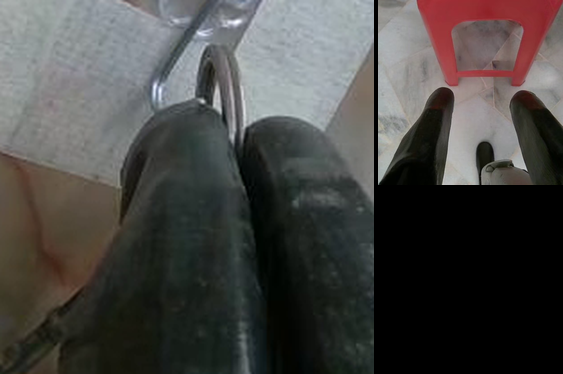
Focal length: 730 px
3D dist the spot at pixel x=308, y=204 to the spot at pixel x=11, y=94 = 6 centimeters
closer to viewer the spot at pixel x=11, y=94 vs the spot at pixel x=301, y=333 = The spot at pixel x=301, y=333
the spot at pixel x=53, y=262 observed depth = 13 centimeters
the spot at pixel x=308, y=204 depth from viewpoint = 7 centimeters
